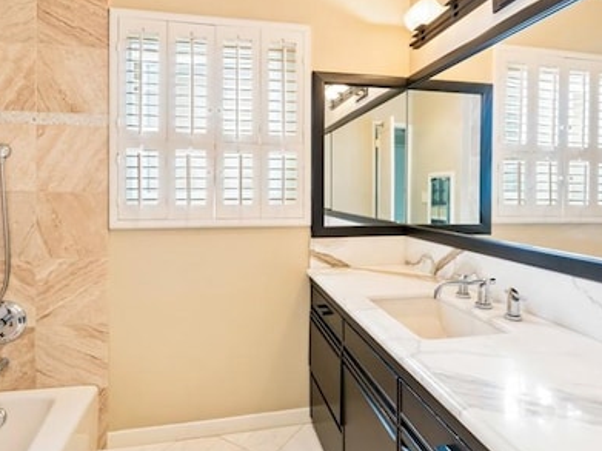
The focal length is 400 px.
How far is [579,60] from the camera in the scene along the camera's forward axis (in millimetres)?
1273

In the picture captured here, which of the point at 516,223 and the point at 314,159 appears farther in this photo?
the point at 314,159

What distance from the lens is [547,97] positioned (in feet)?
4.57

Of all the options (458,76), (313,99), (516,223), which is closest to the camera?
(516,223)

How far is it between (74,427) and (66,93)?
157 cm

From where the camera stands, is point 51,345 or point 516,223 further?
point 51,345

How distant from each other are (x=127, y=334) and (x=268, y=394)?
84 centimetres

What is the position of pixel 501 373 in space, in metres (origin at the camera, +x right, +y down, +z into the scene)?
(0.51, 0.37, 1.04)

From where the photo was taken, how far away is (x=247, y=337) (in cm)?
228

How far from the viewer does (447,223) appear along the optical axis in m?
2.04

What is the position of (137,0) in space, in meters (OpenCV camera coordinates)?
(-0.86, -1.19, 2.00)

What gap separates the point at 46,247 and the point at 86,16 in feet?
3.91

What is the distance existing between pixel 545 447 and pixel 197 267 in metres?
1.75

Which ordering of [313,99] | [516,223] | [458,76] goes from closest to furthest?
[516,223] → [458,76] → [313,99]

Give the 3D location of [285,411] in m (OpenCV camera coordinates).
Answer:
(-0.09, 1.05, 2.35)

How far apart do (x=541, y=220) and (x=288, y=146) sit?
4.18 ft

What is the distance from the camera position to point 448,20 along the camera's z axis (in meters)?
1.89

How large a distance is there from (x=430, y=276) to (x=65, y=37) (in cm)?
224

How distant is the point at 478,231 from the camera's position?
5.89 feet

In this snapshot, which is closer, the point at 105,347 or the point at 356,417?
the point at 356,417

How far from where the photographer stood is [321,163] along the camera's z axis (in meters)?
2.26

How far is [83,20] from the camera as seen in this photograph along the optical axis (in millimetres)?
1948

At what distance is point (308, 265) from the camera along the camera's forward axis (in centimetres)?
231
